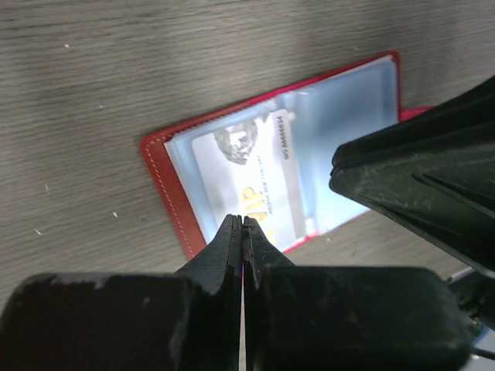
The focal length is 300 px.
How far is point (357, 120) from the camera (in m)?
0.183
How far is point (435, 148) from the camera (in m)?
0.120
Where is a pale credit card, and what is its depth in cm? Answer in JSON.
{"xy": [246, 158], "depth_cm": 16.3}
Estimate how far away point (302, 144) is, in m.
0.173
